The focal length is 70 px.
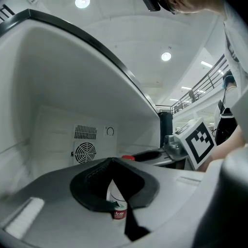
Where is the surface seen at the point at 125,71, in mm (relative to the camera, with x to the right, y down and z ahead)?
(4, -74, 90)

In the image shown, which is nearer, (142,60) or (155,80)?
(142,60)

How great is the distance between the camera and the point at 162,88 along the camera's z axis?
640.1 centimetres

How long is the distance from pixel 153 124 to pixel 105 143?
220 mm

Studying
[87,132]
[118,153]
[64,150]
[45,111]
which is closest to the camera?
[45,111]

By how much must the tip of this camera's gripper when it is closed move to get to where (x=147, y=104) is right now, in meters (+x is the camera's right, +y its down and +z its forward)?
(0.068, -0.096, 0.057)

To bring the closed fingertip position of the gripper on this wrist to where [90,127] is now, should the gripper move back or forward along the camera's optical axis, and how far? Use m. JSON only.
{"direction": "forward", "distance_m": 0.147}

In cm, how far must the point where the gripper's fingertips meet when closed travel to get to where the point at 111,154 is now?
25.6

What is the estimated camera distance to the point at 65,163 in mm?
169

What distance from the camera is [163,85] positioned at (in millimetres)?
6005

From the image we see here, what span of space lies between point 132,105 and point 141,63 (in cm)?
592.0

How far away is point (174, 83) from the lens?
17.850ft

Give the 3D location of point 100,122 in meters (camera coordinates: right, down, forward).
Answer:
(-0.099, -0.007, 0.298)

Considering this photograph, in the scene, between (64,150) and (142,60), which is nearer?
(64,150)

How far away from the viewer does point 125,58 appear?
389.0 cm

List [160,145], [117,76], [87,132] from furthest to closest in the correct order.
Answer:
[160,145]
[87,132]
[117,76]

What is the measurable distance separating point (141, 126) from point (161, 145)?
119 mm

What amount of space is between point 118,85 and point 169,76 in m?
7.137

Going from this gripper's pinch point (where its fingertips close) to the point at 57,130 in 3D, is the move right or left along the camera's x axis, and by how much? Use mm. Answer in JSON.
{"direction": "left", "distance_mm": 183}

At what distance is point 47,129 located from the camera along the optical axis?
0.136 meters

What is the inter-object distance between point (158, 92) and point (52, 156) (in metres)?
8.590

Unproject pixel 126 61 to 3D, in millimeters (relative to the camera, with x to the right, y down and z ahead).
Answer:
(338, -4278, 4120)

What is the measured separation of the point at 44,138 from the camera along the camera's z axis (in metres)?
0.129

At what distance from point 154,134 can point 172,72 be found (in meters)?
6.767

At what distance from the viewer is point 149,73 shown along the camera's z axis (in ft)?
16.481

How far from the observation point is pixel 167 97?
7.322 metres

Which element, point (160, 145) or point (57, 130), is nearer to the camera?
point (57, 130)
